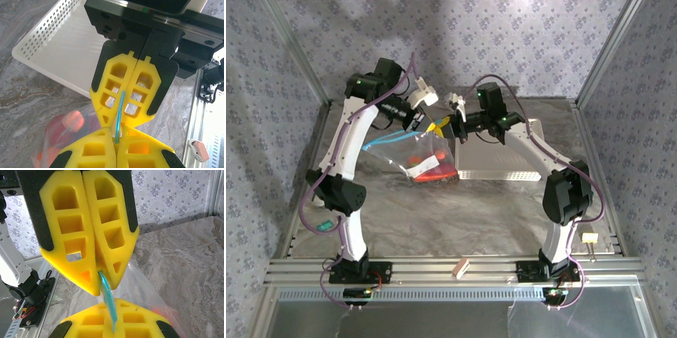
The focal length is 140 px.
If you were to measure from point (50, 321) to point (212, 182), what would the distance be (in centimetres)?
80.3

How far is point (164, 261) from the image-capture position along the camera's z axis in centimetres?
48.1

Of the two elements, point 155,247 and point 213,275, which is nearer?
point 213,275

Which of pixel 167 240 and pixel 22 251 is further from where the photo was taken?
pixel 22 251

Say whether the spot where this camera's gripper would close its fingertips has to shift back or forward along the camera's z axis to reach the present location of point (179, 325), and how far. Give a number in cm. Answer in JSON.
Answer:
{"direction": "forward", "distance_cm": 22.8}

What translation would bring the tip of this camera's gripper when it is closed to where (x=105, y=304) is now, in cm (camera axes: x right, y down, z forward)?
(-0.5, -0.6, -1.4)

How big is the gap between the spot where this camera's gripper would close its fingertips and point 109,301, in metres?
0.03

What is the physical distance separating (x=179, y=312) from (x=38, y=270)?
621mm

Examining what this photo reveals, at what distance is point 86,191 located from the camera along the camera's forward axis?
65 mm

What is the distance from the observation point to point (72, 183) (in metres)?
0.06

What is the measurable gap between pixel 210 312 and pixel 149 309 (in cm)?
14.1

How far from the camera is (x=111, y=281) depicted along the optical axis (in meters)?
0.07

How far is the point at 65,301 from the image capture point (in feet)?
1.56

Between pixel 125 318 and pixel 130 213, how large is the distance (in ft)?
0.18

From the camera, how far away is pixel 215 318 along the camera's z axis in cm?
31.2

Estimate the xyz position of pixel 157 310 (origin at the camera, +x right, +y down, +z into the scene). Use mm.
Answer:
(119, 150, 362)

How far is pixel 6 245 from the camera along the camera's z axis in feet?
1.05

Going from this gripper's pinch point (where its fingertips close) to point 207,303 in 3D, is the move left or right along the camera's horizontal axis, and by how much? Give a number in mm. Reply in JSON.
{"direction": "right", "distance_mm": 237}

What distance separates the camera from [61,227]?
0.07 meters

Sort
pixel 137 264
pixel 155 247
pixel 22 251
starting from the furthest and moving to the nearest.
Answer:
pixel 22 251, pixel 155 247, pixel 137 264

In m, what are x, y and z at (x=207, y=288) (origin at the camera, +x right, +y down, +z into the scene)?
(0.257, 0.094, 0.366)

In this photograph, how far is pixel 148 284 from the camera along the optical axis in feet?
1.41

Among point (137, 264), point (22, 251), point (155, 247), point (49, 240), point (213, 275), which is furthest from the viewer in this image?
point (22, 251)

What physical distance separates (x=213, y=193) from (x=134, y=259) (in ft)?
1.46

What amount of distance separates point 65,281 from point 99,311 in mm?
519

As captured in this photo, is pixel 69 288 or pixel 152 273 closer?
pixel 152 273
